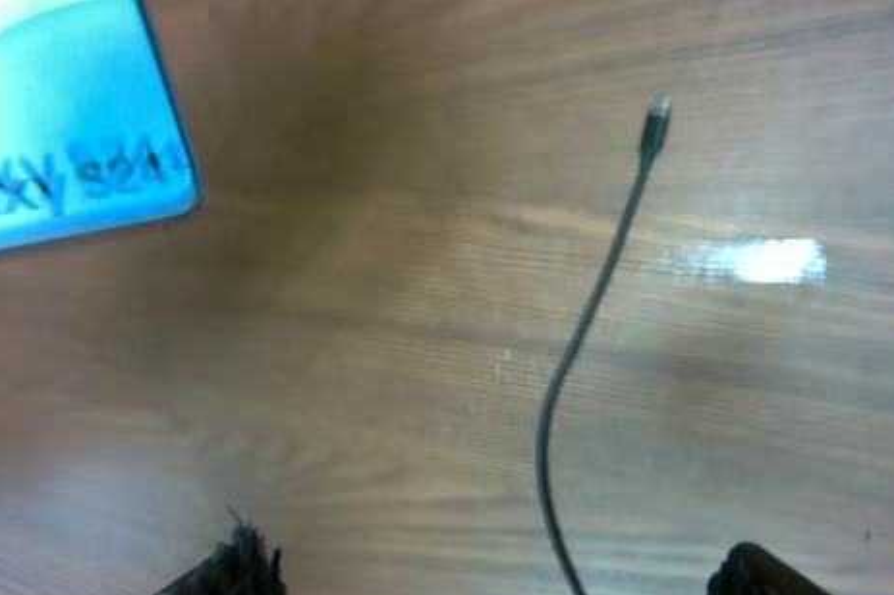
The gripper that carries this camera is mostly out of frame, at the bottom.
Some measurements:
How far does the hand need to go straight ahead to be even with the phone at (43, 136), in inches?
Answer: About 3.3 inches.
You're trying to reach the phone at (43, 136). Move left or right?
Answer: Left.
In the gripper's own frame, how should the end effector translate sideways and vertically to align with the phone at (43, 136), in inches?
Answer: Left by 4.5 inches; up by 2.1 inches.
